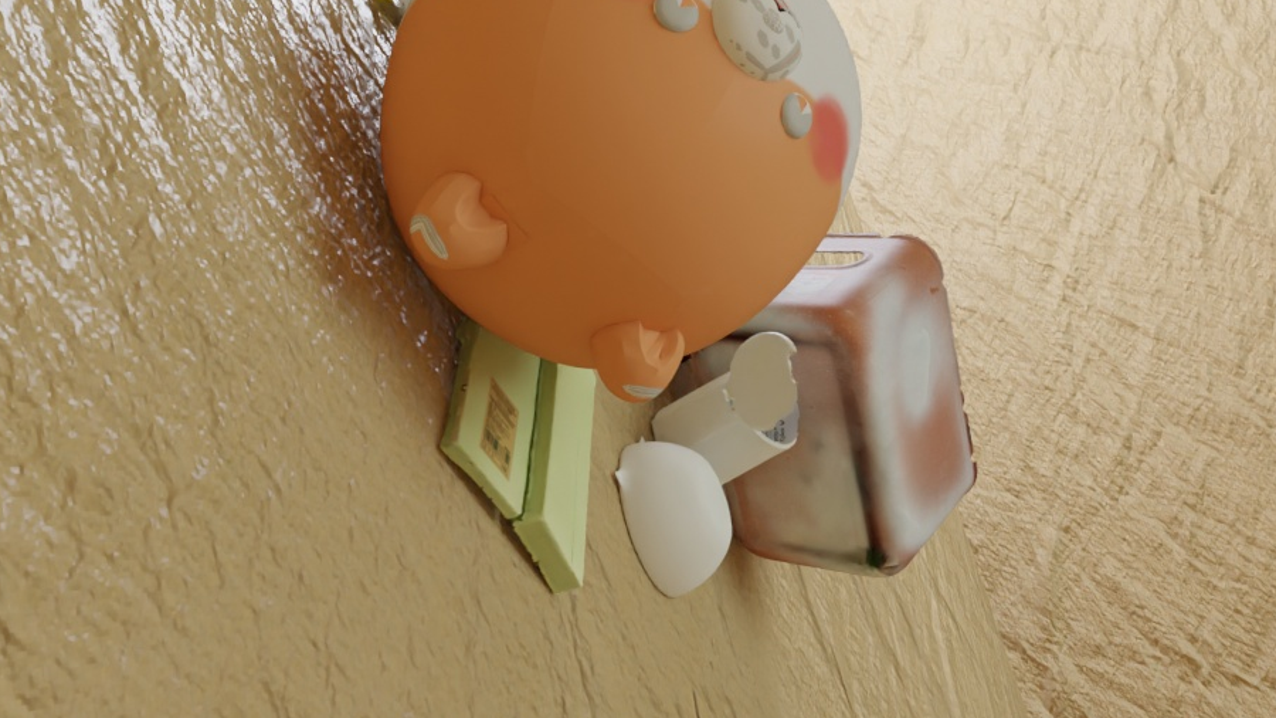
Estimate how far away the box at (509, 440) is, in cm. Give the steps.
Edge pixels: (566, 366), (552, 592)
Actual span ≈ 13.5 cm
Span in the image = √((566 - 552)² + (592 - 366)²) = 226 px
Focal length ≈ 1300 px
Distance = focal length · actual span / span in the image = 1300 · 13.5 / 226 = 77.7 cm
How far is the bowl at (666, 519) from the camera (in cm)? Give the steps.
Edge pixels: (643, 440), (689, 594)
Actual span ≈ 11.6 cm
Span in the image = √((689 - 643)² + (594 - 440)²) = 161 px
Distance = focal length · actual span / span in the image = 1300 · 11.6 / 161 = 93.7 cm
